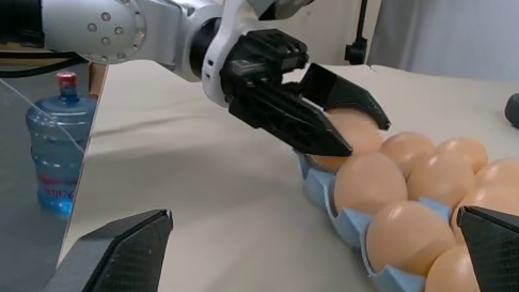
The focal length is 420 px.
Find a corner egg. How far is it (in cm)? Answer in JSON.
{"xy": [407, 234], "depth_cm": 18.8}
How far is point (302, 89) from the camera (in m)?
0.314
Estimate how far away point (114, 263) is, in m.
0.071
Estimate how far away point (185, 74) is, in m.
0.316
